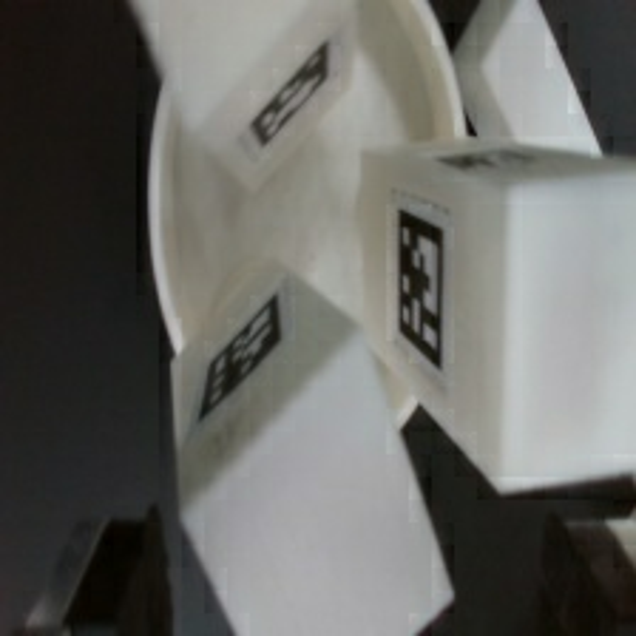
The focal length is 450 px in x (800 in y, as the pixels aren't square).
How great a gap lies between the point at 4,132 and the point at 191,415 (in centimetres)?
11.0

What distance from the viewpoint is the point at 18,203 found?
0.158 m

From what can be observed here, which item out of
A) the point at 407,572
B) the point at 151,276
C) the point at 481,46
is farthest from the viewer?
the point at 151,276

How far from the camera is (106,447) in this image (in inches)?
6.98

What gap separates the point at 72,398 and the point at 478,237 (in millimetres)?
153

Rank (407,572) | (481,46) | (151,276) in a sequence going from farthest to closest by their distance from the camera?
(151,276) > (481,46) > (407,572)

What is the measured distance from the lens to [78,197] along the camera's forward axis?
16.1 cm

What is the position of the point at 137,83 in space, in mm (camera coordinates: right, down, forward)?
(-65, -45, 157)

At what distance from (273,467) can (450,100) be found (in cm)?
9.6

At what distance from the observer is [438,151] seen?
12.0cm

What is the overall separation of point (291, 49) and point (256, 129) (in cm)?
2.1

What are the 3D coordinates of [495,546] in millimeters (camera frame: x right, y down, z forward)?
(80, 61, 209)

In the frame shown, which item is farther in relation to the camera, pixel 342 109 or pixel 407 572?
pixel 342 109

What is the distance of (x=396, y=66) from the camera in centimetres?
15.6

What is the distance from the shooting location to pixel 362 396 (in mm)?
73

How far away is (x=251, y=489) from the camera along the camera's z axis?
2.91 inches

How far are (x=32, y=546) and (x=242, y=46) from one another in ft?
0.549

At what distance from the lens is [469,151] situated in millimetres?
118

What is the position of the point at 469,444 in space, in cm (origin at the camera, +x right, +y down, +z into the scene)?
(3.3, 1.6, 9.9)

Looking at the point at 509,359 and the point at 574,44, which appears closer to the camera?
the point at 509,359

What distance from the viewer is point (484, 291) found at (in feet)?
0.299

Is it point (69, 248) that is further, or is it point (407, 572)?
point (69, 248)

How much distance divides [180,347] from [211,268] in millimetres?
25
